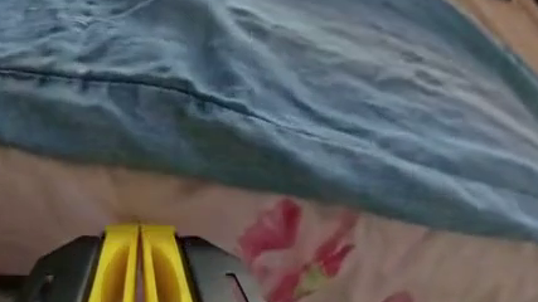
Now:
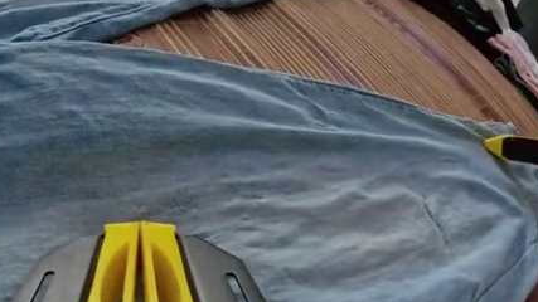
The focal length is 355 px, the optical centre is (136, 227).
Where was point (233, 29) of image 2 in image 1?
out of view
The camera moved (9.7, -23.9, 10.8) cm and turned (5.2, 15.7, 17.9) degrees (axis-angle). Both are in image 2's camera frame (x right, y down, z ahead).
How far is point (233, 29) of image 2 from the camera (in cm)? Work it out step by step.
Same point in image 1: out of view, so can't triangulate
Estimated depth ≈ 48.7 cm
